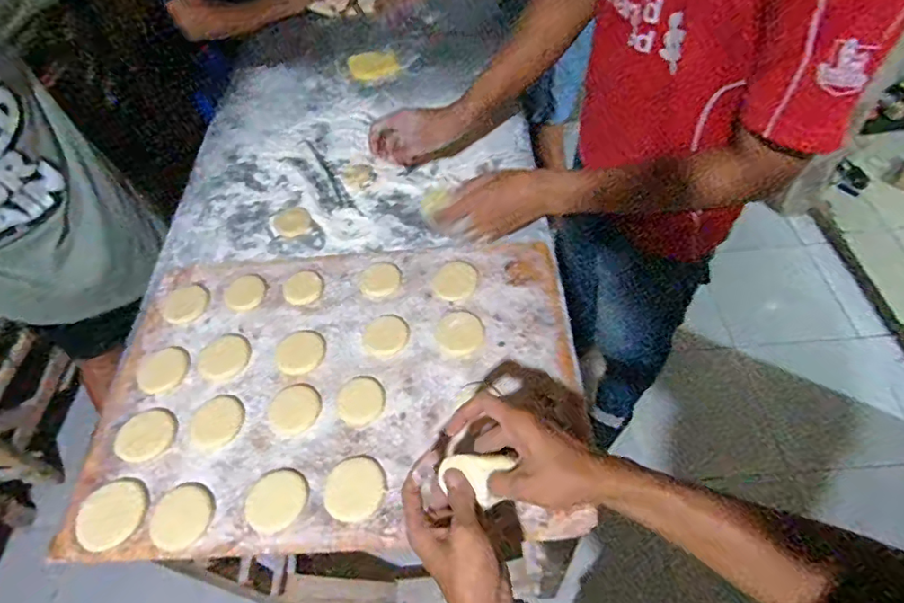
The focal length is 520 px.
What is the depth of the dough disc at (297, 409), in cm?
64.7
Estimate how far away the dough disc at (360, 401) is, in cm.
65.1
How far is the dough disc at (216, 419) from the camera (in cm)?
64.1
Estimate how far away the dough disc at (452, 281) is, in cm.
75.8
